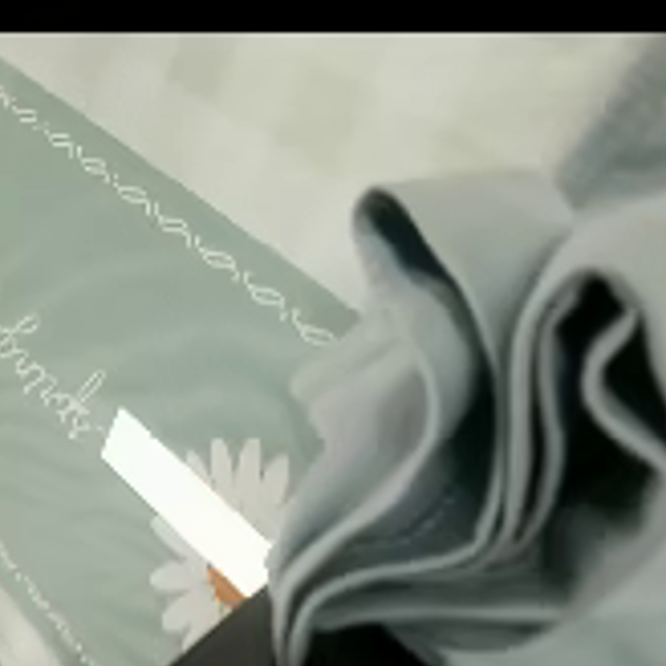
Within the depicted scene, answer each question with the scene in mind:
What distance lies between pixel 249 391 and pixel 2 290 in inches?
8.40

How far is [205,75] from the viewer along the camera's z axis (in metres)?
0.444

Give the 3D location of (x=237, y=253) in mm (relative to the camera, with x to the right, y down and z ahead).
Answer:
(-44, -36, 431)

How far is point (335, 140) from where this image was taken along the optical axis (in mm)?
396

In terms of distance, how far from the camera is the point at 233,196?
0.433m

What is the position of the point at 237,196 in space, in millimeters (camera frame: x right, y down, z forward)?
(-44, -62, 431)

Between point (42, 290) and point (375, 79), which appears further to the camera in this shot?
point (42, 290)

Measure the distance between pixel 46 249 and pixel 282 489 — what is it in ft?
0.706

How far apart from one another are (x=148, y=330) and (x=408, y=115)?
177mm

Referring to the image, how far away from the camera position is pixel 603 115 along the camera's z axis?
0.325m

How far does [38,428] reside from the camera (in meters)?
0.530

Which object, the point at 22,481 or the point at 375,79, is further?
the point at 22,481

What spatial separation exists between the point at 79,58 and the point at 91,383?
17.2cm

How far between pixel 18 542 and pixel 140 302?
0.181 meters

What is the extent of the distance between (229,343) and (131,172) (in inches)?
4.38

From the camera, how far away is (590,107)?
327 mm

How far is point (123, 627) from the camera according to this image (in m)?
0.477

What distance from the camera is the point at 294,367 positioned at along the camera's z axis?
0.407 m

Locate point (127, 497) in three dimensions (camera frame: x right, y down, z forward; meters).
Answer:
(-0.107, 0.086, 0.477)

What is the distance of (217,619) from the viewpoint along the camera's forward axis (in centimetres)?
43.1
